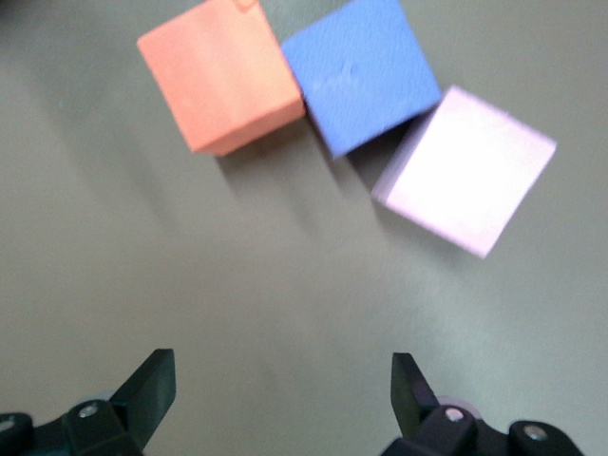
<question>If y counts upward from the bottom of the image, does max(y of the pink block @ (x=459, y=176), y of the dark blue block @ (x=359, y=66)) equal the y of the pink block @ (x=459, y=176)?</question>
<answer>no</answer>
<question>Viewing this photo on a small screen that starts at the top and scrolls down, which of the pink block @ (x=459, y=176) or the dark blue block @ (x=359, y=66) comes into view last?</question>
<answer>the pink block</answer>
<question>Along the image's horizontal, which way should someone push the pink block @ (x=459, y=176) to move it toward the dark blue block @ (x=359, y=66), left or right?</question>
<answer>left</answer>
<question>Would a sideways shift to the camera's left take the gripper toward or away from the pink block @ (x=459, y=176)?</question>
<answer>away from</answer>
